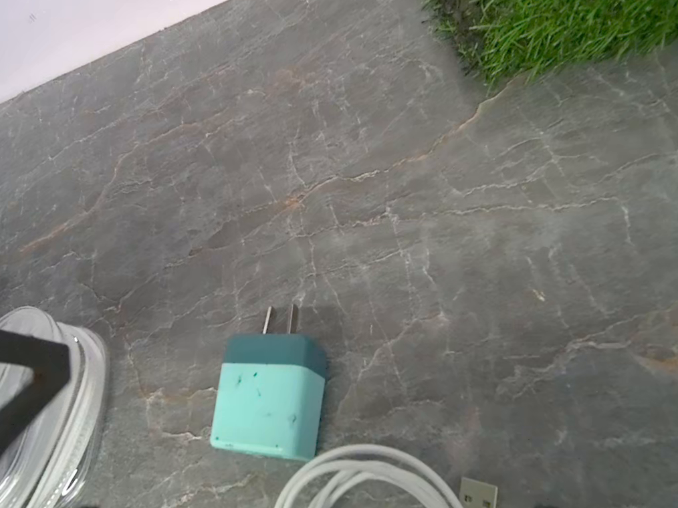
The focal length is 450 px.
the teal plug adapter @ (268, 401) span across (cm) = 4
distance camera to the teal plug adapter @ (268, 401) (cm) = 18
